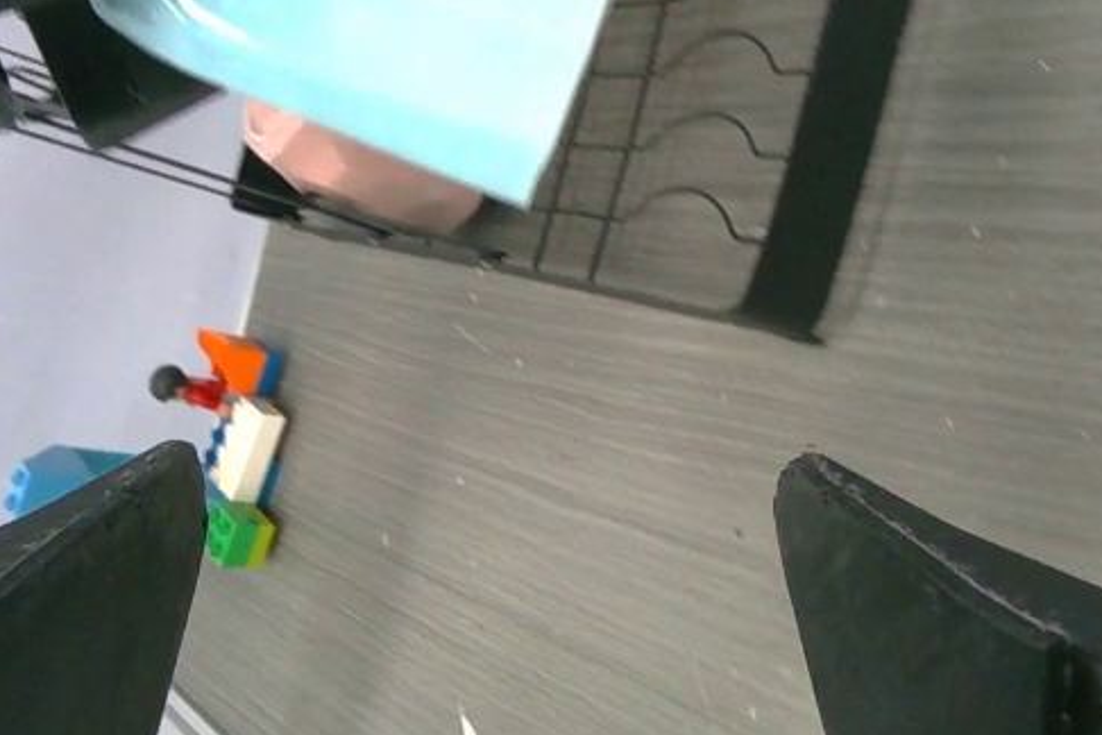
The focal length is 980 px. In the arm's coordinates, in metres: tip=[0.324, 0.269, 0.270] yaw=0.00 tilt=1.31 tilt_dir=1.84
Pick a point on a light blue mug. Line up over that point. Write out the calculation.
Light blue mug: pixel (395, 17)
Going straight down, the gripper lands at: (1045, 586)
Gap right in the picture ≈ -0.019 m
Gap up in the picture ≈ 0.091 m
Picture right, in the arm's axes = (cos(yaw), sin(yaw)) = (cos(0.00), sin(0.00)) = (1.000, 0.000)
Picture up, in the arm's axes = (-sin(yaw), cos(yaw)) = (0.000, 1.000)
Move = gap right × picture right + gap up × picture up = -0.019 × (1.000, 0.000) + 0.091 × (0.000, 1.000) = (-0.019, 0.091) m
Target = tip + move = (0.324, 0.269) + (-0.019, 0.091) = (0.305, 0.360) m
Distance to move = √((-0.019)² + 0.091²) = 0.093 m
Lined up before moving (within 0.02 m)? 0.093 ≥ 0.02, so no
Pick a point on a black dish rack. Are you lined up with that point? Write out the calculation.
Black dish rack: pixel (690, 218)
Going straight down, the gripper lands at: (1045, 586)
Gap right in the picture ≈ -0.114 m
Gap up in the picture ≈ 0.167 m
Picture right, in the arm's axes = (cos(yaw), sin(yaw)) = (cos(0.00), sin(0.00)) = (1.000, 0.000)
Picture up, in the arm's axes = (-sin(yaw), cos(yaw)) = (0.000, 1.000)
Move = gap right × picture right + gap up × picture up = -0.114 × (1.000, 0.000) + 0.167 × (0.000, 1.000) = (-0.114, 0.167) m
Target = tip + move = (0.324, 0.269) + (-0.114, 0.167) = (0.210, 0.436) m
Distance to move = √((-0.114)² + 0.167²) = 0.202 m
Lined up (within 0.02 m)? 0.202 ≥ 0.02, so no
